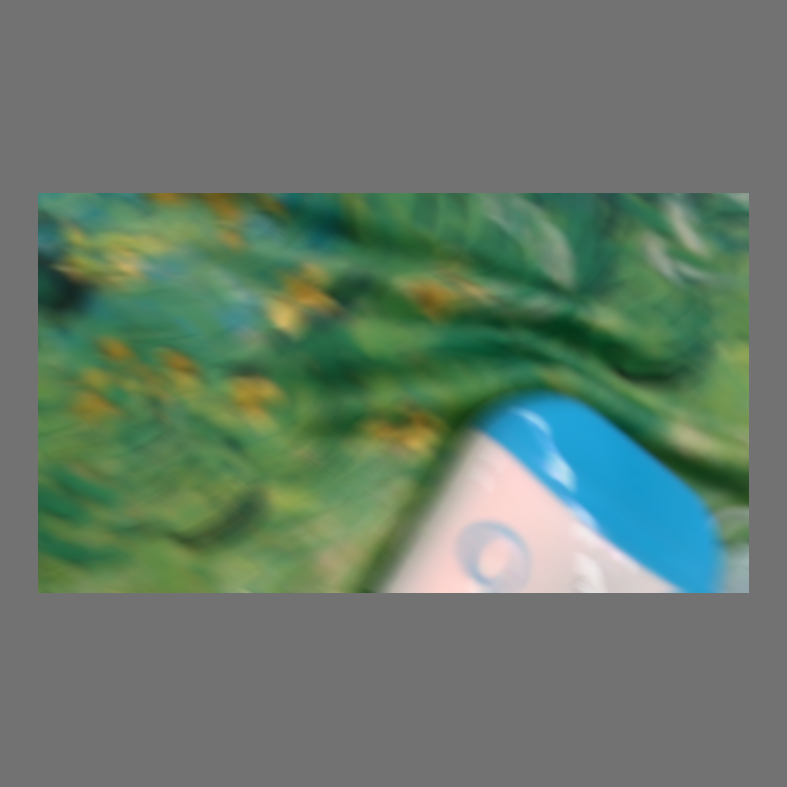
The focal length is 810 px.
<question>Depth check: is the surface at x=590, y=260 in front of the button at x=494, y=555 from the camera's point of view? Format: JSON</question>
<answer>{"value": false}</answer>
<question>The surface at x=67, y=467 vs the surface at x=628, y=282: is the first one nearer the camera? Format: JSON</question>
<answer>{"value": true}</answer>
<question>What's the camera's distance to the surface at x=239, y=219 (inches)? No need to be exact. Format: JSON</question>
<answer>{"value_in": 13}</answer>
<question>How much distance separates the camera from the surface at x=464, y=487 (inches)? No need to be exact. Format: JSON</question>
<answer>{"value_in": 14}</answer>
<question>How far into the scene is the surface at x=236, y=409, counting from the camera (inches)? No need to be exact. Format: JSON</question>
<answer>{"value_in": 13}</answer>
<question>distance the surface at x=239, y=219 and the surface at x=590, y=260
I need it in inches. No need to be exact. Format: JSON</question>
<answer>{"value_in": 7}</answer>
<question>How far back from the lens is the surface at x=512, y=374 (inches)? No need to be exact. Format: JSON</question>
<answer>{"value_in": 15}</answer>
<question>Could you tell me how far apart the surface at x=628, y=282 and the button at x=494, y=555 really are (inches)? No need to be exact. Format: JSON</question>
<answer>{"value_in": 6}</answer>
